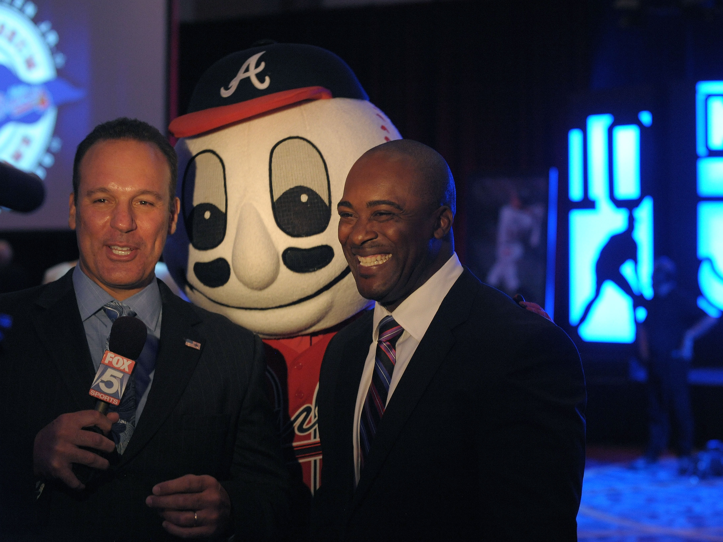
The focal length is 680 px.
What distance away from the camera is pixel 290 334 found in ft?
7.45

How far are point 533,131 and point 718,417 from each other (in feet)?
12.7

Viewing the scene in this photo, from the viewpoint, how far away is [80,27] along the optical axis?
5.30 metres

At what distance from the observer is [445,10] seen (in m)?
8.51

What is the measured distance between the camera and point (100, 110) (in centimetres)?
537

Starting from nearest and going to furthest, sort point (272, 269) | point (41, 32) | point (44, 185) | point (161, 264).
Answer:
point (44, 185) → point (272, 269) → point (161, 264) → point (41, 32)

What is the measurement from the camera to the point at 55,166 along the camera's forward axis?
18.4ft

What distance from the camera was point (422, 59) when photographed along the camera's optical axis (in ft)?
28.7

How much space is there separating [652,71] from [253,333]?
7323 mm

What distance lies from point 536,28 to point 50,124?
18.6 ft

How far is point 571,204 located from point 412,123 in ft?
9.82

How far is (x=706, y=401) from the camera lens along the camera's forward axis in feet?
22.8

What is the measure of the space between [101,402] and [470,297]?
33.0 inches

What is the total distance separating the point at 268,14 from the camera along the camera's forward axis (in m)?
9.07

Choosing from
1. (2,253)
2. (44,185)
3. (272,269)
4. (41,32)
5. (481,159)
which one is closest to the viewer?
(44,185)

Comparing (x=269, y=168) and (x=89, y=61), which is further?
(x=89, y=61)

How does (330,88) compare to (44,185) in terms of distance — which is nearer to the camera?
(44,185)

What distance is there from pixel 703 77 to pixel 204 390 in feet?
23.3

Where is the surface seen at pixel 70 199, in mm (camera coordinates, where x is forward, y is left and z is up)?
(1718, 730, 179)

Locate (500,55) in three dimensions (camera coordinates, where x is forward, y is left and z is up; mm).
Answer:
(8422, -1711, 2654)

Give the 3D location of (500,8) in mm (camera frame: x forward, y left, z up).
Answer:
(8313, -1691, 3191)

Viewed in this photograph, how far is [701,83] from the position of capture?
6785 millimetres

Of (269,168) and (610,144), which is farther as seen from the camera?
(610,144)
